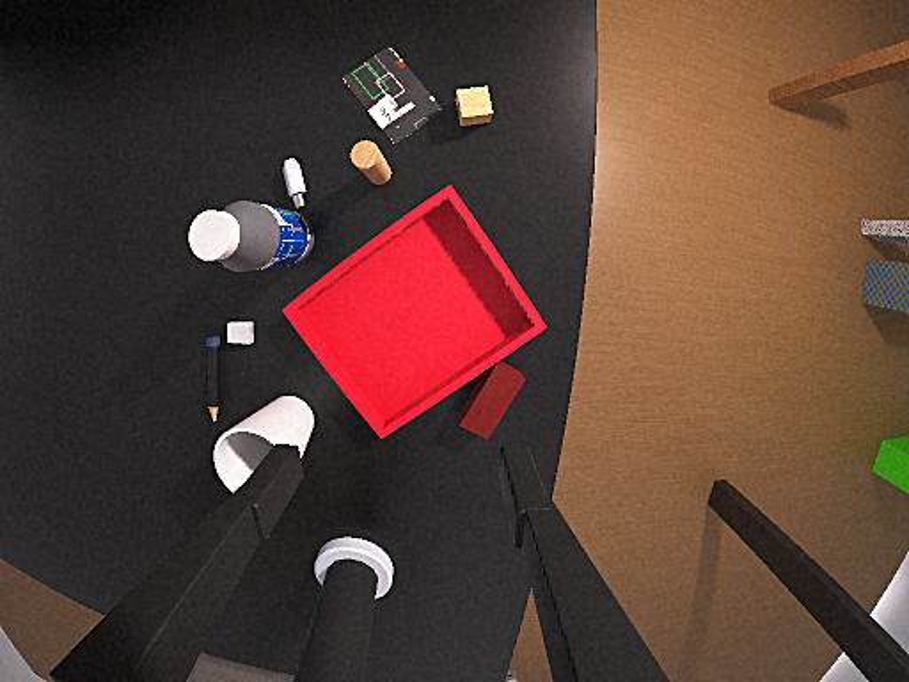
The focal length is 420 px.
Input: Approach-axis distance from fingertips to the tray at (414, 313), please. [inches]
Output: Approximately 10.0 inches.
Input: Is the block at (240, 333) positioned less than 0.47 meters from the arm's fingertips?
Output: Yes
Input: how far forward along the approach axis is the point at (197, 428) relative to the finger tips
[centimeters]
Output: About 25.3 centimeters.
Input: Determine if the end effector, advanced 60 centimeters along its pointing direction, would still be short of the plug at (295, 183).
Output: No
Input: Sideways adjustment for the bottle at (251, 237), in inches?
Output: Should be 4.3 inches to the left.
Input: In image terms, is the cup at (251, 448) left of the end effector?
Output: Yes
